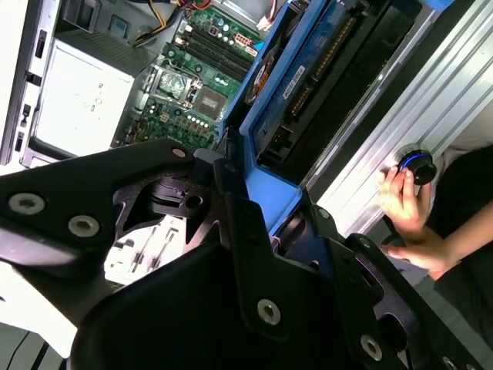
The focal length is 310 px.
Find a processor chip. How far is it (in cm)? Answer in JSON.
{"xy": [209, 103], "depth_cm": 47.1}
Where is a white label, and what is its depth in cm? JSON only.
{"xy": [300, 71], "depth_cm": 12.8}
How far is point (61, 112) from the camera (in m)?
0.326
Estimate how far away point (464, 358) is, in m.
0.087
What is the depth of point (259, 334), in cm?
6.1
